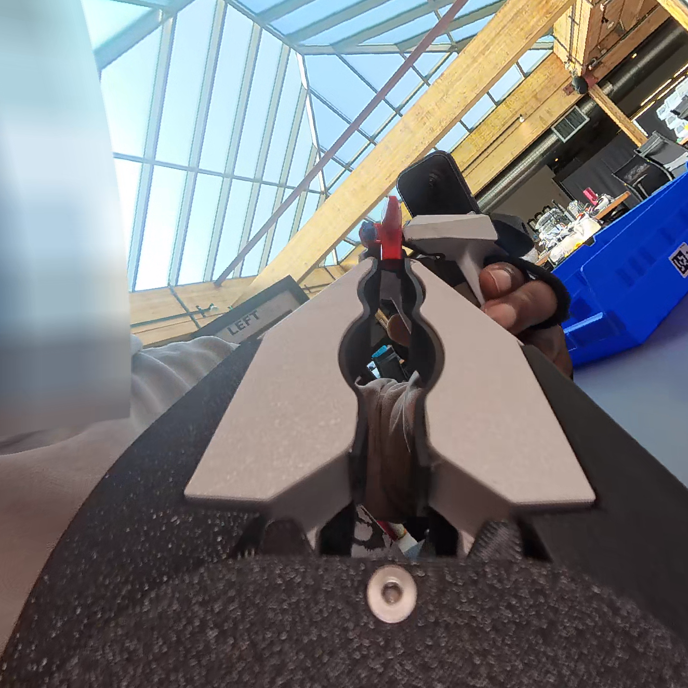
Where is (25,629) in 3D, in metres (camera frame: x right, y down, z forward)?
(-0.037, 0.033, 0.059)

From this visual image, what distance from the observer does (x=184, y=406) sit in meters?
0.085

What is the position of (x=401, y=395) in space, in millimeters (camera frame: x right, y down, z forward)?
(67, 51, 451)

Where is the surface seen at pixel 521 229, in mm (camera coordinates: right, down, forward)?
(95, -60, 203)

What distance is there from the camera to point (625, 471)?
2.56 inches

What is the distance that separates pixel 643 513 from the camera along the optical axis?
6.0 centimetres

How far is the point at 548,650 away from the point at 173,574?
46 mm

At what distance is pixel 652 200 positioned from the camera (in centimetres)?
54.6

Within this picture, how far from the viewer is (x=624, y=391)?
34.9 centimetres

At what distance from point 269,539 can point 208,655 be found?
0.047 ft

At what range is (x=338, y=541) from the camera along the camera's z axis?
335mm

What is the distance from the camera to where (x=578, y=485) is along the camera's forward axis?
0.064 m

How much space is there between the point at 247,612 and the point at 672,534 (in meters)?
0.057

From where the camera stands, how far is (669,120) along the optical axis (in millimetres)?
3891

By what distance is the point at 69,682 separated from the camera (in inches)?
2.01
